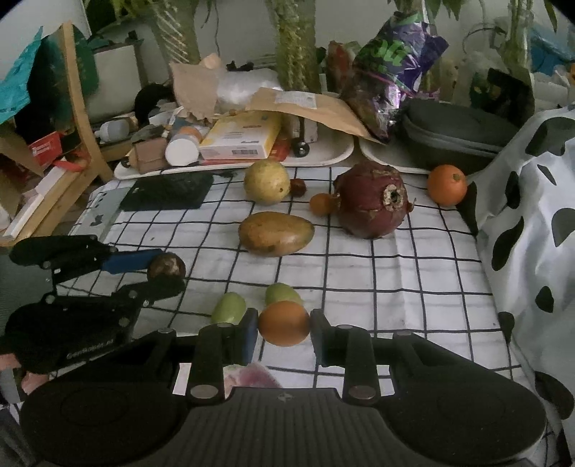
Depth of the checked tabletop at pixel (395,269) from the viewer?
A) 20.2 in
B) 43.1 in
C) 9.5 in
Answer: C
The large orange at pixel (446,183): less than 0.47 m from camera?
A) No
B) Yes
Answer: B
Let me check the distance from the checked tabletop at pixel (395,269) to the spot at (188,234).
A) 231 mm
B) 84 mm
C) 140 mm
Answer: A
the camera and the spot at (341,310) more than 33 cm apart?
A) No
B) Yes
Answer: A
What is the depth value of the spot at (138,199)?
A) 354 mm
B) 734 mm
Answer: A
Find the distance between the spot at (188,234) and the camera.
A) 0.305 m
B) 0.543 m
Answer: A
